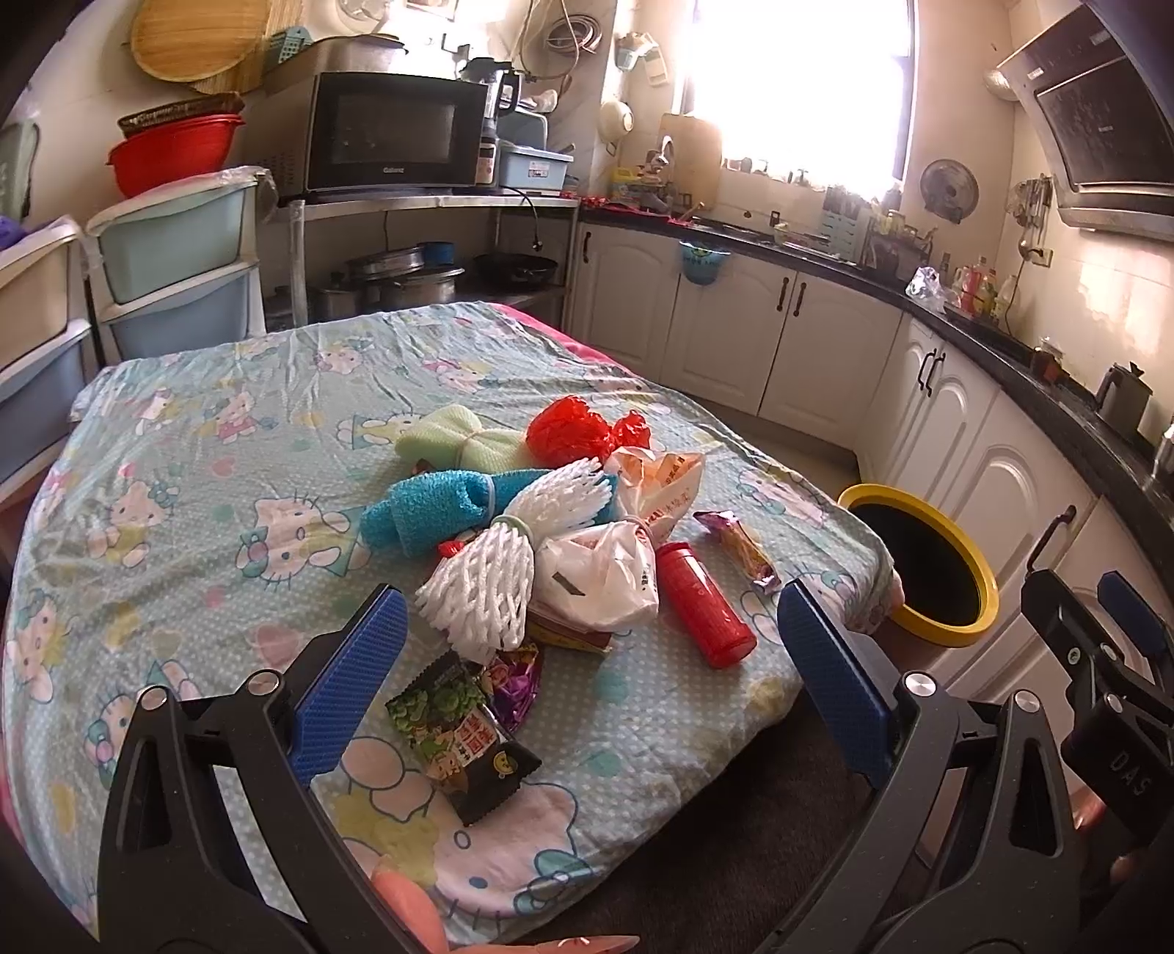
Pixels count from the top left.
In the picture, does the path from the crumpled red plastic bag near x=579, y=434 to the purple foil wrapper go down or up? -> down
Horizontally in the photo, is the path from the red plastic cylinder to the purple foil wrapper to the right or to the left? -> left
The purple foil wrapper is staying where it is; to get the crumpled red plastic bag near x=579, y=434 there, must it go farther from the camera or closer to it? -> closer
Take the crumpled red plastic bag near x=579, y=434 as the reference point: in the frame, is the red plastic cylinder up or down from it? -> down
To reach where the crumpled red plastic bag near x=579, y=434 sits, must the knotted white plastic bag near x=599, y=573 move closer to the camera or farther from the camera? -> farther
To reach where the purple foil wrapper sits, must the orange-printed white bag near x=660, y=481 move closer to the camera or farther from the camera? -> closer
